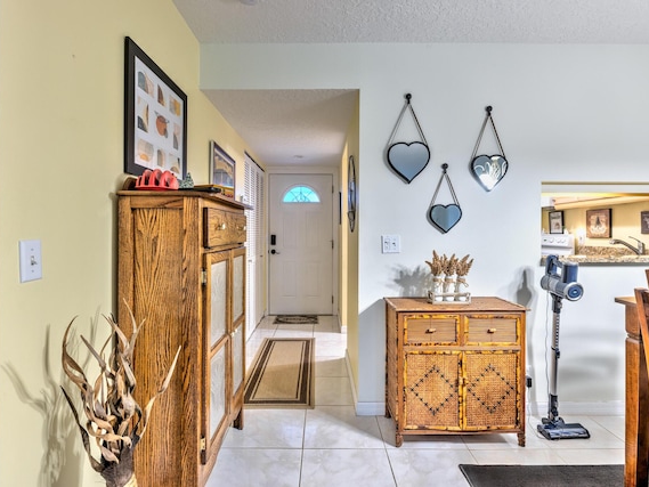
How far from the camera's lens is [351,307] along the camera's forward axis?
2.77 metres

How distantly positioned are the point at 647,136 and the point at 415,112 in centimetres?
152

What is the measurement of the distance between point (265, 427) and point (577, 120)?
9.13ft

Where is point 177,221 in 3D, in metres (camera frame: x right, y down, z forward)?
(-0.59, -0.09, 1.45)

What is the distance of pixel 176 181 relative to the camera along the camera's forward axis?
1.59 m

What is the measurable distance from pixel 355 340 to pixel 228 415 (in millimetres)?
1053

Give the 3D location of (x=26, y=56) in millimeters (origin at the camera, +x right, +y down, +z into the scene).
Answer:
(-846, -531, 1022)

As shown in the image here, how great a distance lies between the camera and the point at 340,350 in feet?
11.8

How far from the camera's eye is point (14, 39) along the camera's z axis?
3.21ft

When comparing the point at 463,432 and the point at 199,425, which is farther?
the point at 463,432

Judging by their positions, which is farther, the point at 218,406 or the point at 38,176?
the point at 218,406

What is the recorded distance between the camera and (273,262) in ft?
17.0

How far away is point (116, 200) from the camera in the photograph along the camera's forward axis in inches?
58.4

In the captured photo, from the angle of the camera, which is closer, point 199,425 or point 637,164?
point 199,425

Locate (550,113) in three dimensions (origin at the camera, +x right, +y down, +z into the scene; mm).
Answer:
(1472, -848, 2363)

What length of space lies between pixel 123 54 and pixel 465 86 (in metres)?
1.97

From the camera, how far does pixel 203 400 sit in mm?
1510

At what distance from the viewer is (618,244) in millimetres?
2655

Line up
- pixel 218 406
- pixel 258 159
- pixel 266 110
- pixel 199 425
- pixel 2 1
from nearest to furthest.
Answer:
pixel 2 1, pixel 199 425, pixel 218 406, pixel 266 110, pixel 258 159

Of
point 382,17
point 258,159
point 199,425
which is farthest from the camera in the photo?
point 258,159

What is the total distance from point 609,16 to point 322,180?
3.49 meters

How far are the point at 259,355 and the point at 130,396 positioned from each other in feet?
7.71

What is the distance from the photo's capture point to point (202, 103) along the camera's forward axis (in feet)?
8.14
